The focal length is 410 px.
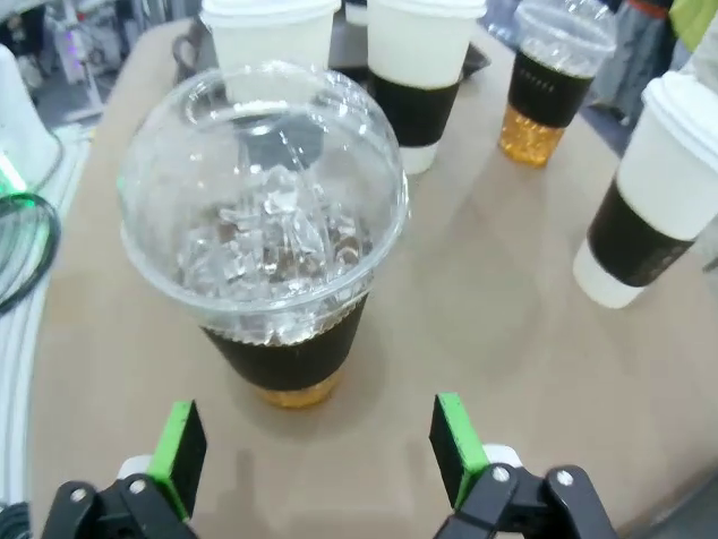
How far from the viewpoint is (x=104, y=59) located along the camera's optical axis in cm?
210.9

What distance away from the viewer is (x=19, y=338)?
0.384 m

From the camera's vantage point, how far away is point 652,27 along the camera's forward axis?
1.577 metres

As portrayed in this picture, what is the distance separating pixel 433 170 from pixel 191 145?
28.4cm

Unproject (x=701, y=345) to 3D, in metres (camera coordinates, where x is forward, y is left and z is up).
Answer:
(0.258, -0.293, -0.063)

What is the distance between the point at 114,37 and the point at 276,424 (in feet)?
9.233

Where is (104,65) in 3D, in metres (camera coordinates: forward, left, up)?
(2.128, 1.696, 1.377)

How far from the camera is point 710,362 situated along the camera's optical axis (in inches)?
9.76

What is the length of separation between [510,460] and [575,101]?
0.325 meters

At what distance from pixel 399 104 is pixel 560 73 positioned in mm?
139

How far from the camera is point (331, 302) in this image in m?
0.108

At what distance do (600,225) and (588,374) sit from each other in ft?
0.342

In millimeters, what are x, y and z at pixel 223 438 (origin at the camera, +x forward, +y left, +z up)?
(211, 77, -96)

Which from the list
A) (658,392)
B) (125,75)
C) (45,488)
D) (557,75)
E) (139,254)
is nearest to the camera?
(139,254)

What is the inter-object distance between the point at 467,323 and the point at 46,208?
1.998ft

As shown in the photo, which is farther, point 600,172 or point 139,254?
point 600,172

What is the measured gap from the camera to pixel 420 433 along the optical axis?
0.220 meters

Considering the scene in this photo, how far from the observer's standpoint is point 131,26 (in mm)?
1716

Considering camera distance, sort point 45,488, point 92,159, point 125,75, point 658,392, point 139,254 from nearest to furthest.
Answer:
point 139,254 → point 45,488 → point 658,392 → point 92,159 → point 125,75

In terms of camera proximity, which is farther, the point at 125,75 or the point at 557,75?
the point at 125,75

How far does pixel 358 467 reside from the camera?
206 millimetres

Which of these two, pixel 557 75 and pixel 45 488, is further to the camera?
pixel 557 75

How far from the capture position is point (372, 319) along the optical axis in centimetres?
26.4
